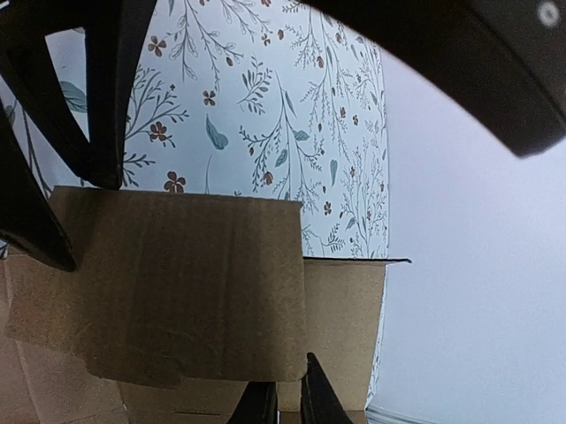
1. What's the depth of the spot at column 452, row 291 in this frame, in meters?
0.481
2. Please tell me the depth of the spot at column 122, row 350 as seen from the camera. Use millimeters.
69
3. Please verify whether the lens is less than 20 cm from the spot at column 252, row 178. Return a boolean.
false
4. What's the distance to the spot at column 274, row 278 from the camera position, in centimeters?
8.7
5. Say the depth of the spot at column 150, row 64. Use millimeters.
162
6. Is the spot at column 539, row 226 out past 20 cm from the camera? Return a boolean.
true
